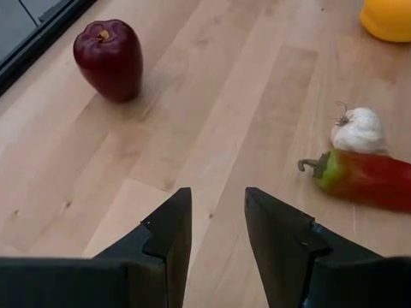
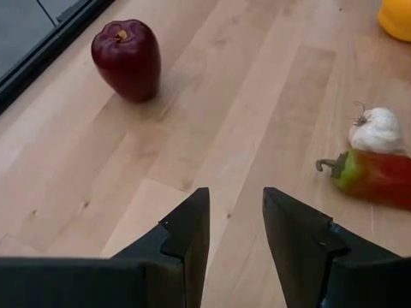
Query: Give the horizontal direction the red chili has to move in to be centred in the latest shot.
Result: left
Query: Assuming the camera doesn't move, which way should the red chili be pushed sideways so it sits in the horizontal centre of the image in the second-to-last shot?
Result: left
